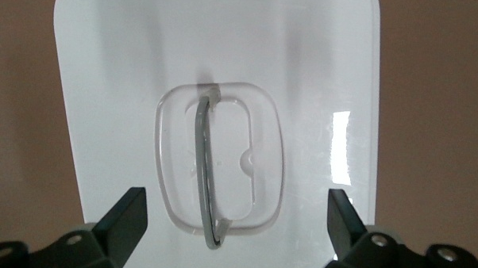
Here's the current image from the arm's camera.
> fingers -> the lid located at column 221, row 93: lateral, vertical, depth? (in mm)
16 mm left; 53 mm up; 66 mm forward.
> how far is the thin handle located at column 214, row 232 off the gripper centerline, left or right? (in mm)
21 mm left.
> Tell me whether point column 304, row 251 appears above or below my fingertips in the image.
Below.
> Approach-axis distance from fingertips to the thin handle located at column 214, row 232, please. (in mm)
63 mm.
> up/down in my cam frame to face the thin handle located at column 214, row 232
Down.
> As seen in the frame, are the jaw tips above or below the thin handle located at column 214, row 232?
Above.
